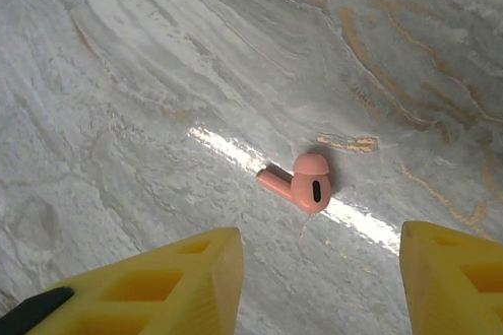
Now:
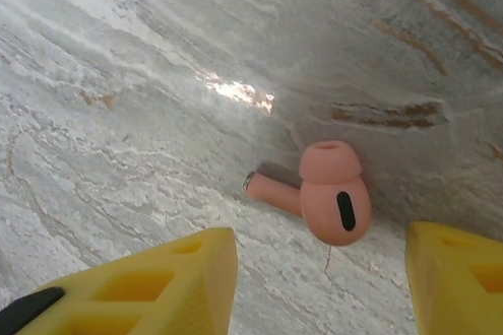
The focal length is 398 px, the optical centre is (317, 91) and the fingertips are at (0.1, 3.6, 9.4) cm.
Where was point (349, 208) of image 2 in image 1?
[318, 190]
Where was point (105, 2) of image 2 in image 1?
[194, 56]
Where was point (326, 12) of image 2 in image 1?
[321, 81]
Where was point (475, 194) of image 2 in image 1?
[391, 195]
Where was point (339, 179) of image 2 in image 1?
[315, 174]
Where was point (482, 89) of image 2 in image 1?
[398, 133]
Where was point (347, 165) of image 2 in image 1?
[321, 168]
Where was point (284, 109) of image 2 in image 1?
[289, 132]
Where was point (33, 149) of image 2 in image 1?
[112, 142]
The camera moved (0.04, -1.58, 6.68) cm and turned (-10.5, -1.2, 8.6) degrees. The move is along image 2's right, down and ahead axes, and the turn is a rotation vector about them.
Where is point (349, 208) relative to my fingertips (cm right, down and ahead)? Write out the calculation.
Same point in image 1: (318, 190)
Lens distortion: small
Corrected for the turn = (318, 190) rotated by (10.5, 1.2, -8.6) degrees = (335, 114)
Shift in y = 114 - 208 = -94 px
Pixels from centre = 114 - 91 = 23 px
Depth = (focal length * move down - pixels from centre * move ahead) / shift = (398 * (-1.58) - 23 * 6.68) / (-94) = (-628.84 - 153.64) / (-94) = -782.48 / (-94) = 8.3 cm
Right of the camera = (x - centre x) * depth / focal length = (349 - 317) * 8.3 / 398 = 0.7 cm
Down from the camera = (y - centre y) * depth / focal length = (208 - 91) * 8.3 / 398 = 2.4 cm
Offset = (right, down, depth) - fingertips = (0.7, 2.4, 8.3) - (0.1, 3.6, 9.4) = (0.6, -1.2, -1.1) cm
If I closed now, would that point be between the fingertips? maybe
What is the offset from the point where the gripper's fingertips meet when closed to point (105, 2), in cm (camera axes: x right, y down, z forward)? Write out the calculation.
Same point in image 1: (194, 56)
Lens distortion: small
Corrected for the turn = (194, 56) rotated by (10.5, 1.2, -8.6) degrees = (190, 0)
Shift in x = 190 - 105 = 85 px
Pixels from centre = 190 - 317 = -127 px
Depth = (focal length * move right - pixels from centre * move ahead) / shift = (398 * 0.04 - (-127) * 6.68) / 85 = (15.92 - (-848.36)) / 85 = 864.28 / 85 = 10.2 cm
Right of the camera = (x - centre x) * depth / focal length = (105 - 317) * 10.2 / 398 = -5.4 cm
Down from the camera = (y - centre y) * depth / focal length = (2 - 91) * 10.2 / 398 = -2.3 cm
Offset = (right, down, depth) - fingertips = (-5.4, -2.3, 10.2) - (0.1, 3.6, 9.4) = (-5.5, -5.9, 0.8) cm
If I closed now, would that point be between the fingertips? no
